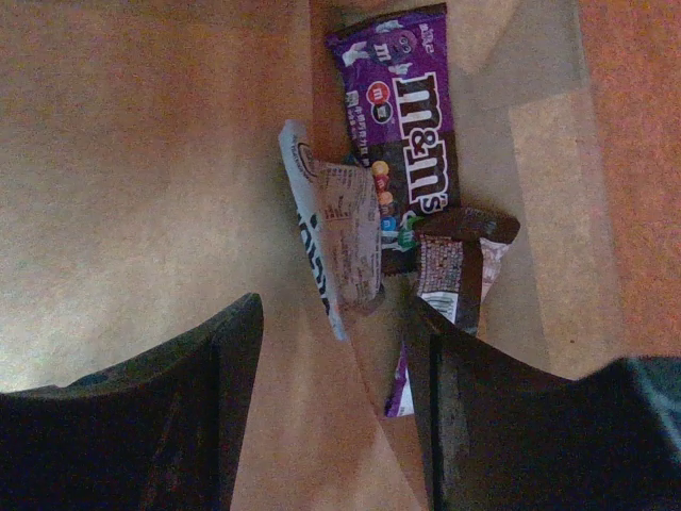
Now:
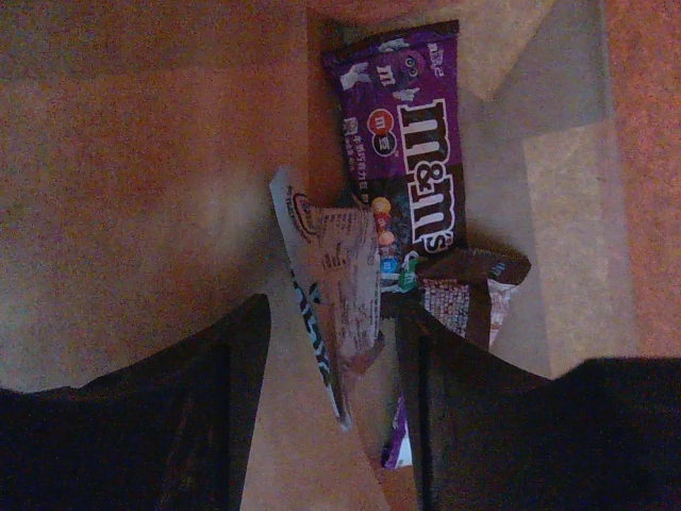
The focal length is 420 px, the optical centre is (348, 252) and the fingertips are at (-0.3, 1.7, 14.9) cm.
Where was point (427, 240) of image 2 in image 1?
[423, 201]
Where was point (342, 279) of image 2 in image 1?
[344, 230]
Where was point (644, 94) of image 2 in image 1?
[612, 59]
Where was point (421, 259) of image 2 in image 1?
[418, 218]
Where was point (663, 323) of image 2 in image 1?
[640, 268]
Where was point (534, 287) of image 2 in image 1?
[523, 245]
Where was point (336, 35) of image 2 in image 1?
[338, 19]
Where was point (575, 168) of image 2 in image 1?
[556, 133]
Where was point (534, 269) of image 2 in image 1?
[523, 229]
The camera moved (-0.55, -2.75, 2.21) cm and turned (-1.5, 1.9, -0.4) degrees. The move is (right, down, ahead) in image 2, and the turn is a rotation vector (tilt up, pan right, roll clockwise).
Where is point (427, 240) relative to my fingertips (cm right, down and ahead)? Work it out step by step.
Match in image 1: (423, 201)
Lens distortion: small
With the camera's turn undone = (423, 201) rotated by (1.5, -1.9, 0.4) degrees = (409, 191)
Disparity in y = 191 - 240 = -49 px
Pixels from centre = 191 - 252 = -61 px
Depth = (focal length * move down - pixels from centre * move ahead) / disparity = (420 * (-2.75) - (-61) * 2.21) / (-49) = (-1155 - (-134.81)) / (-49) = -1020.19 / (-49) = 20.8 cm
Right of the camera = (x - centre x) * depth / focal length = (427 - 348) * 20.8 / 420 = 3.9 cm
Down from the camera = (y - centre y) * depth / focal length = (240 - 252) * 20.8 / 420 = -0.6 cm
Offset = (right, down, depth) - fingertips = (3.9, -0.6, 20.8) - (-0.3, 1.7, 14.9) = (4.2, -2.3, 5.9) cm
Between the fingers? no
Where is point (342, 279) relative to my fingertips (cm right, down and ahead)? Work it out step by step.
Match in image 1: (344, 230)
Lens distortion: small
With the camera's turn undone = (344, 230) rotated by (1.5, -1.9, 0.4) degrees = (330, 219)
Disparity in y = 219 - 279 = -60 px
Pixels from centre = 219 - 252 = -33 px
Depth = (focal length * move down - pixels from centre * move ahead) / disparity = (420 * (-2.75) - (-33) * 2.21) / (-60) = (-1155 - (-72.93)) / (-60) = -1082.07 / (-60) = 18.0 cm
Right of the camera = (x - centre x) * depth / focal length = (342 - 348) * 18.0 / 420 = -0.3 cm
Down from the camera = (y - centre y) * depth / focal length = (279 - 252) * 18.0 / 420 = 1.2 cm
Offset = (right, down, depth) - fingertips = (-0.3, 1.2, 18.0) - (-0.3, 1.7, 14.9) = (0.0, -0.5, 3.1) cm
Between the fingers? no
